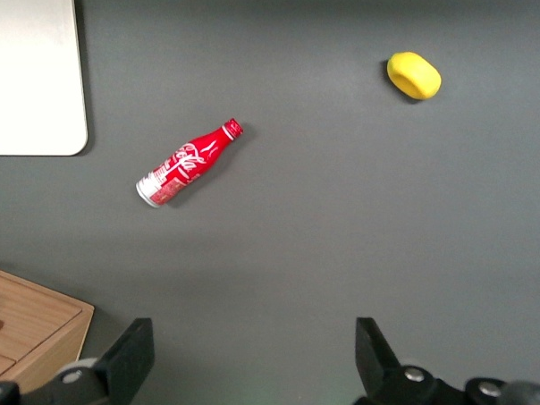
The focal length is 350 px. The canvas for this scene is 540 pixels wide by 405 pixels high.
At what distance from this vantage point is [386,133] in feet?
1.816

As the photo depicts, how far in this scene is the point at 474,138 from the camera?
550 mm

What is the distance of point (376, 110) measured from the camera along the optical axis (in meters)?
0.548

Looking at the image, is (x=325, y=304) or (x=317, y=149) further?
(x=325, y=304)

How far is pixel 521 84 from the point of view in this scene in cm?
53.3

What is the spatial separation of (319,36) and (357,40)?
0.058 meters

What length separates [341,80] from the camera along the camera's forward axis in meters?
0.542

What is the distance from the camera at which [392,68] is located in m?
0.502

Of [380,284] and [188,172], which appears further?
[380,284]

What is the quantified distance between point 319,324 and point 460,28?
21.03 inches

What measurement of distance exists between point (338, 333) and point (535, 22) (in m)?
0.589

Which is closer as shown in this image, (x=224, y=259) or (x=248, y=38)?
(x=248, y=38)

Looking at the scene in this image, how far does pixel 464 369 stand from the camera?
62.4cm

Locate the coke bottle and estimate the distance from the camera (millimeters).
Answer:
(186,162), 513 millimeters

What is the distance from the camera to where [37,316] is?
543 millimetres

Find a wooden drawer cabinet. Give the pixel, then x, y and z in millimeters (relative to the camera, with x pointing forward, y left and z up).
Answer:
[27, 334], at (505, 359, -196)

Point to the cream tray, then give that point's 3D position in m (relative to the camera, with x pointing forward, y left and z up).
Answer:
[27, 73], at (0.557, 0.393, 0.209)

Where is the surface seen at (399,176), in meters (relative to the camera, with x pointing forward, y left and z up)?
(0.565, -0.212, 0.043)

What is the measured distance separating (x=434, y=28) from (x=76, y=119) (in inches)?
23.05

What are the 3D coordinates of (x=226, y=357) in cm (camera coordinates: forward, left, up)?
(63.2, 8.0, -28.6)
